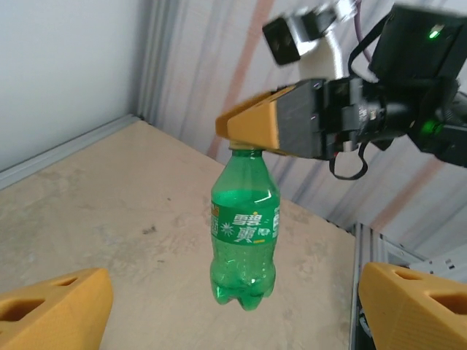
Is a gripper opening of 90 millimeters too small to fit around the translucent green bottle at x=245, y=196? Format: JSON
=> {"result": false}
What camera-frame translation would place the label at x=234, y=226 exactly where the translucent green bottle at x=245, y=196 is (left/right, up/down, forward/back)? Use mm. Use signs: + is left and up and forward. Format: JSON
=> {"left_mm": -9, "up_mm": 25, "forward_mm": -2}
